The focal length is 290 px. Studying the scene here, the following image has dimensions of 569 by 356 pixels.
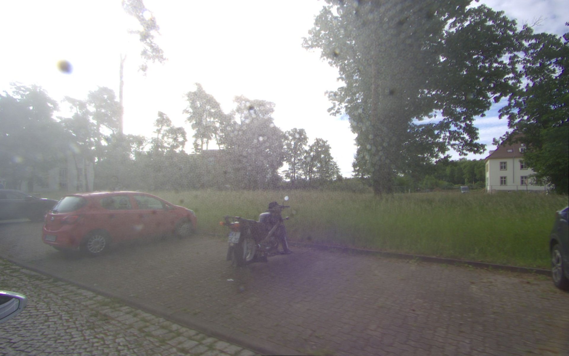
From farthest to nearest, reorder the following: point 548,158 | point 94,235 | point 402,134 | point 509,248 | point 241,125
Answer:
point 241,125 > point 548,158 > point 402,134 > point 94,235 > point 509,248

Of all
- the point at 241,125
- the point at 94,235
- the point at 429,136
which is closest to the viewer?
the point at 94,235

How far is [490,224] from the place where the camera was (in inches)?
258

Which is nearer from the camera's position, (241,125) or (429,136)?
(429,136)

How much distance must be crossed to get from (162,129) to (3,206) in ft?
234

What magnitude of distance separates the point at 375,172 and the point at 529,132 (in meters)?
29.5

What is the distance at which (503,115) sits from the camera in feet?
143

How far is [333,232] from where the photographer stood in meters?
7.61

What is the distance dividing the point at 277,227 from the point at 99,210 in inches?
170

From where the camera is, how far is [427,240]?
6.48 m

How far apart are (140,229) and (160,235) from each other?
0.71 metres

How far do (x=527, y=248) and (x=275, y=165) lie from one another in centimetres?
5049

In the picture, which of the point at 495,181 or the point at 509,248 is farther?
the point at 495,181

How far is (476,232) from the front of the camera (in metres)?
6.48

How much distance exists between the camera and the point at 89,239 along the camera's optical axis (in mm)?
6665

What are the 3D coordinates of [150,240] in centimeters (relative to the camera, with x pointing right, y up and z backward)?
(-409, -165, -884)

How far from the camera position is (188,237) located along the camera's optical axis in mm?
9115

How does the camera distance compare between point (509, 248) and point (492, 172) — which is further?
point (492, 172)

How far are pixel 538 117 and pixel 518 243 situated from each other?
48.3 meters

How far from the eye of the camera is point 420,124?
2803 cm

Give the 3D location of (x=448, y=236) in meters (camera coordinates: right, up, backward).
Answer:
(3.66, -1.13, -6.50)

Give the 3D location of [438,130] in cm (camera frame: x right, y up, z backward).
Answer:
(1398, 464, -2644)

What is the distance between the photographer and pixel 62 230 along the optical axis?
6520mm
